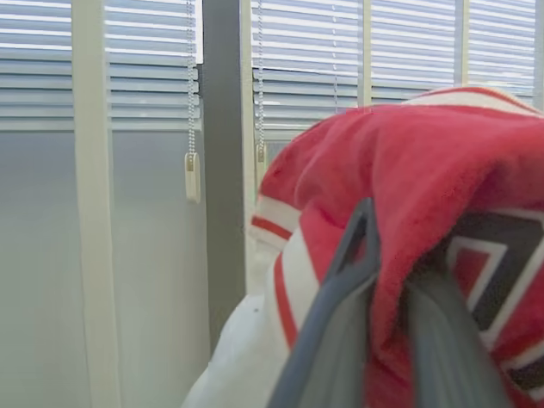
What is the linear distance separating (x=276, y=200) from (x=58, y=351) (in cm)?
75.2

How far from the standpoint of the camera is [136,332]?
83.4 centimetres

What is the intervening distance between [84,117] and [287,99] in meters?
0.301

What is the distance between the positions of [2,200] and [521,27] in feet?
3.165

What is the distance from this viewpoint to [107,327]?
0.666m

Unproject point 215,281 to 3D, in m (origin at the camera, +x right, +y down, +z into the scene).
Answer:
(-0.098, 0.141, 0.834)

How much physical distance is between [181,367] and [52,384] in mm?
205

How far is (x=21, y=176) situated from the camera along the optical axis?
0.736 m

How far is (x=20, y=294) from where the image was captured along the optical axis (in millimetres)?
764

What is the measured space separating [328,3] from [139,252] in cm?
54.4

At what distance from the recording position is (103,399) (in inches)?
26.55

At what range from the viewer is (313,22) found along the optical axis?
71.8 centimetres

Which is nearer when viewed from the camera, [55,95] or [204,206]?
[55,95]

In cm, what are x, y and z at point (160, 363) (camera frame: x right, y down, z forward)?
(-19.9, 29.6, 86.9)

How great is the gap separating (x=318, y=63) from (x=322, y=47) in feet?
0.092

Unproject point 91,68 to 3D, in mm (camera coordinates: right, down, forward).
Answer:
(-232, -179, 607)

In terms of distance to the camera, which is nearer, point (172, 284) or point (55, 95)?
point (55, 95)

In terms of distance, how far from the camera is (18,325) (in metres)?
0.770

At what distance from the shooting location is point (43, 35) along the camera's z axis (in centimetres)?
68.9

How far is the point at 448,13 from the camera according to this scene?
2.425 feet
